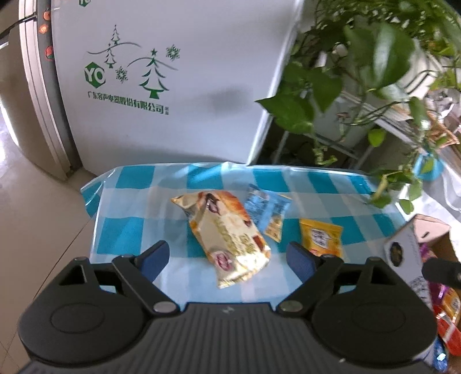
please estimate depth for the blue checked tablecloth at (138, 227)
approximately 9.8 inches
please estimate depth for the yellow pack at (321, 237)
approximately 10.6 inches
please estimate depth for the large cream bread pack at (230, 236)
approximately 8.3 inches
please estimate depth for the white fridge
approximately 11.7 inches
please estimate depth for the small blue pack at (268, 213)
approximately 11.0 inches
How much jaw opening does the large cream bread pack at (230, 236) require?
approximately 2.4 inches
